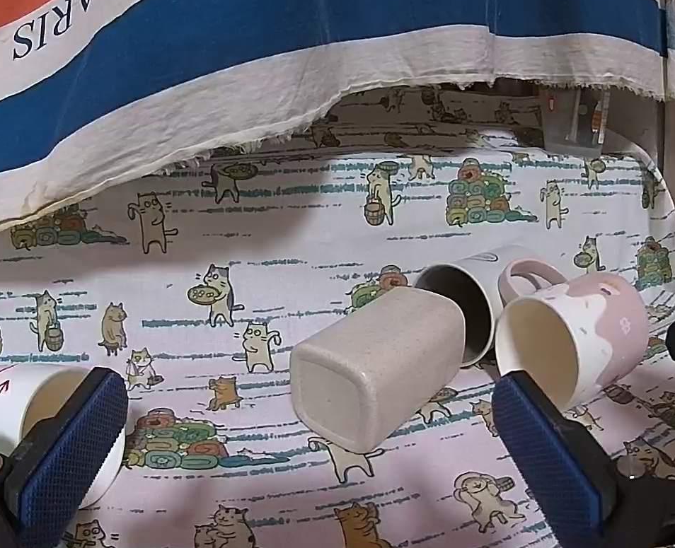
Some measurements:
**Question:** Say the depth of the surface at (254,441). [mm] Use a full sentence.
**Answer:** The distance between the lens and the surface at (254,441) is 249 mm.

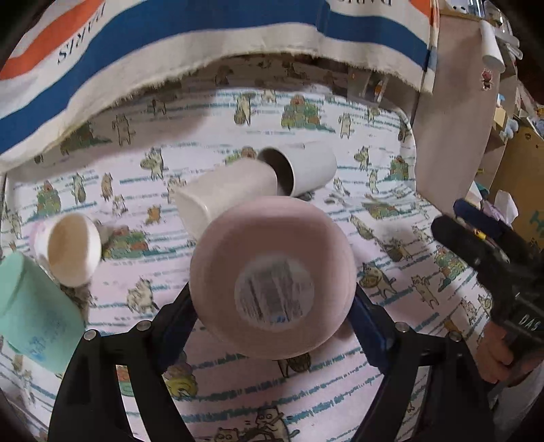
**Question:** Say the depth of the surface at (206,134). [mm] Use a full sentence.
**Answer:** The distance between the lens and the surface at (206,134) is 291 mm.

